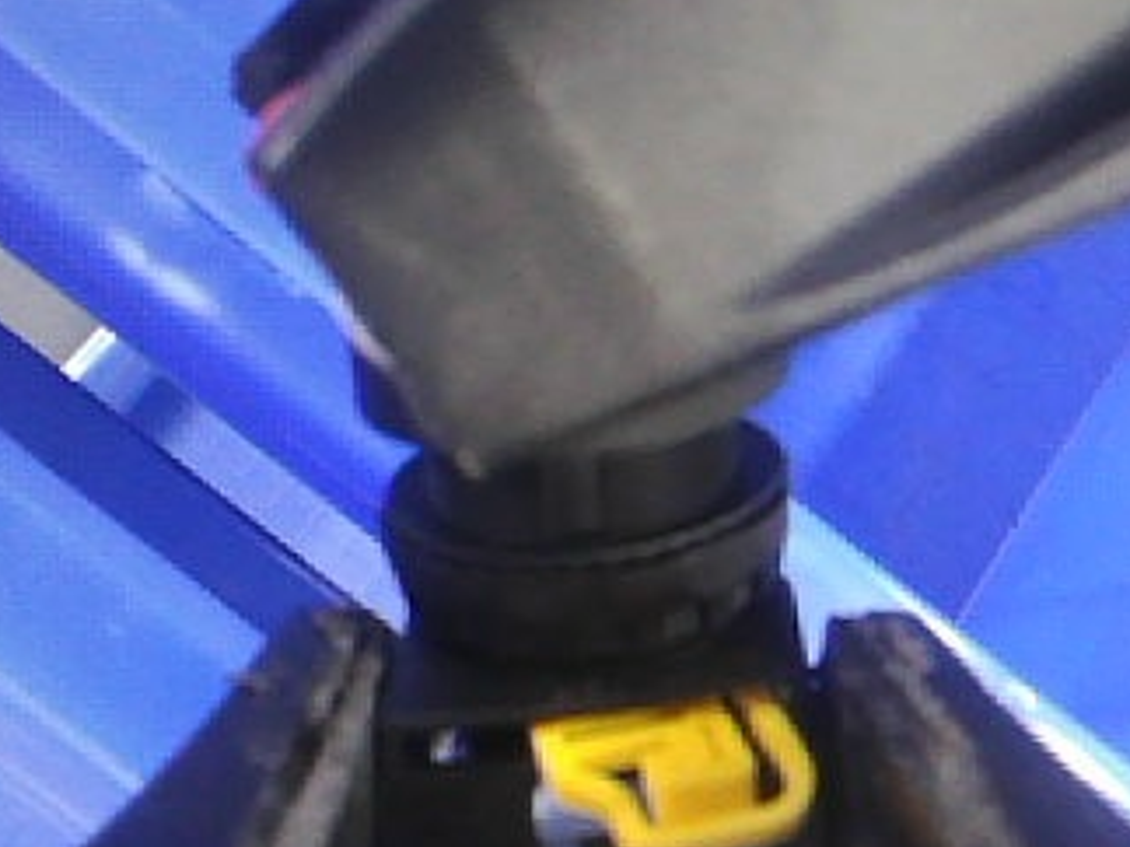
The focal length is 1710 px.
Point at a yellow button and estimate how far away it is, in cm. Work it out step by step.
Pixel: (666, 775)
Edge pixels: (560, 799), (814, 768)
Span in the image = sqrt((814 - 560)^2 + (799 - 768)^2) = 256 px
Actual span: about 1.5 cm
Distance = focal length * actual span / span in the image = 1710 * 1.5 / 256 = 10.0 cm
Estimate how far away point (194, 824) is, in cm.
8.4
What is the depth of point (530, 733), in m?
0.105
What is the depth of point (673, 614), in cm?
10.8
